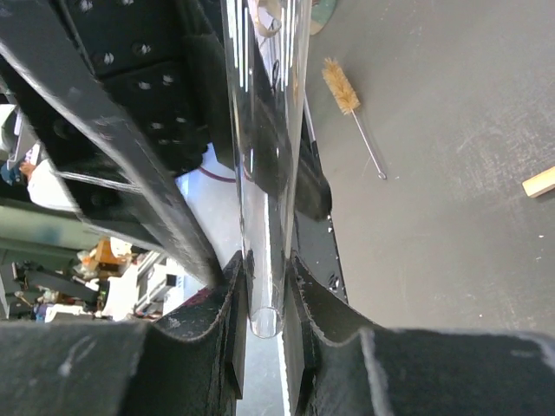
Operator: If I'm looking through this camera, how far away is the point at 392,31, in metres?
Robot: It's 0.415 metres away.
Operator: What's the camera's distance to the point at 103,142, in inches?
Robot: Roughly 3.8 inches from the viewpoint.
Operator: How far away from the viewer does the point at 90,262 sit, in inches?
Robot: I'd say 186.1 inches.
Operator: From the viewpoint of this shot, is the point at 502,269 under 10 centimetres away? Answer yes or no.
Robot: no
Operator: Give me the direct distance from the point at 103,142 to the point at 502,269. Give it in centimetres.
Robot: I get 27.9 centimetres.
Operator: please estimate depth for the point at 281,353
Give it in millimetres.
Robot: 436 millimetres or so.
